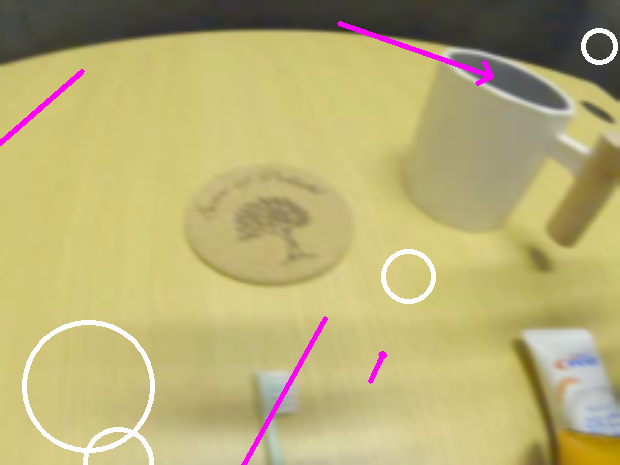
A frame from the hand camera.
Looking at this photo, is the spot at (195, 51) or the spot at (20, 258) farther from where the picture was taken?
the spot at (195, 51)
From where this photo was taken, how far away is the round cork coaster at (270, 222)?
200 millimetres
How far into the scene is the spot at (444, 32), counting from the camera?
583 millimetres
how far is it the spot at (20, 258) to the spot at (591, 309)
301 millimetres
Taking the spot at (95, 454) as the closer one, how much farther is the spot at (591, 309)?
80 millimetres
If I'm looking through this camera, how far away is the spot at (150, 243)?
191 millimetres
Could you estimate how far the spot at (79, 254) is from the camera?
181 millimetres
